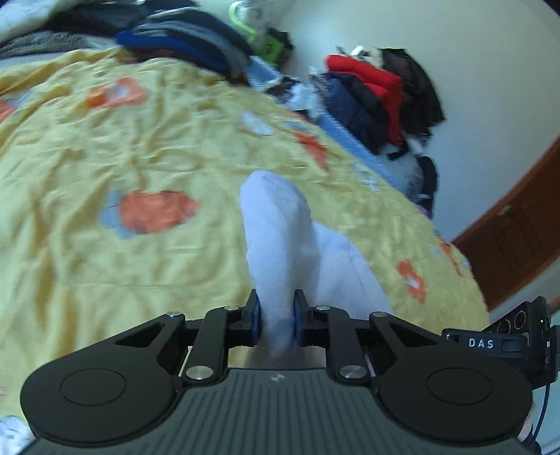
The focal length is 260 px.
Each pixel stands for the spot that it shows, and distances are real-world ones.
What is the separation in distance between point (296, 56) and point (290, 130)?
2.135 metres

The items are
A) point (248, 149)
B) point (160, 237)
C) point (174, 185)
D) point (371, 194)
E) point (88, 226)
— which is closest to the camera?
point (88, 226)

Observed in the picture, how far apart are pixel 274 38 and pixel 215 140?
7.018 feet

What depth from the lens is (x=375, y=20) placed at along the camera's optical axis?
154.9 centimetres

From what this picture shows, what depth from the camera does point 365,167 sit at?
2.169 ft

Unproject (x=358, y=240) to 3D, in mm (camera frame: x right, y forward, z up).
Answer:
(125, 388, -11)

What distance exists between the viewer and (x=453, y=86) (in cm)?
147.6

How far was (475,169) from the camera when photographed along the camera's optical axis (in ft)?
5.360

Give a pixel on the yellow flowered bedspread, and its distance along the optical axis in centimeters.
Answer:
(105, 147), 20.7 centimeters

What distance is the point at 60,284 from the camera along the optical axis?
12.6 centimetres

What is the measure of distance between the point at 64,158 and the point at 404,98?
1.751 meters

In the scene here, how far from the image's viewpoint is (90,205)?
0.168 meters

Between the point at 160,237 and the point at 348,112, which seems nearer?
the point at 160,237

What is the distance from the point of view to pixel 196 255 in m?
0.207

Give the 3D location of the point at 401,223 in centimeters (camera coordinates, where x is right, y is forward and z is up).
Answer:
(29.3, 57.0, 2.4)

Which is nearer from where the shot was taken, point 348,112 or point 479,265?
point 348,112

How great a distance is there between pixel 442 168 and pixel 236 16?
196.8 centimetres

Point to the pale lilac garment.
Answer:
(287, 238)

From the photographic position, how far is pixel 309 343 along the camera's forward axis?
9.7cm
